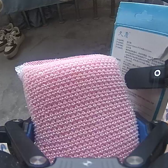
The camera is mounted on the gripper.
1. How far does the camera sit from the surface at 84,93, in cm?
Approx. 11.3 cm.
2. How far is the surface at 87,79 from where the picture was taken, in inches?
Approx. 4.5 in.
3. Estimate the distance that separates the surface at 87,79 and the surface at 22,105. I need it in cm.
Approx. 92.8 cm.
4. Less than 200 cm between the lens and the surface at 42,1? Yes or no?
Yes.
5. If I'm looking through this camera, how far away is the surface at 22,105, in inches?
Approx. 37.5 in.
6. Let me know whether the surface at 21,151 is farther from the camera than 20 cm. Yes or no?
No.
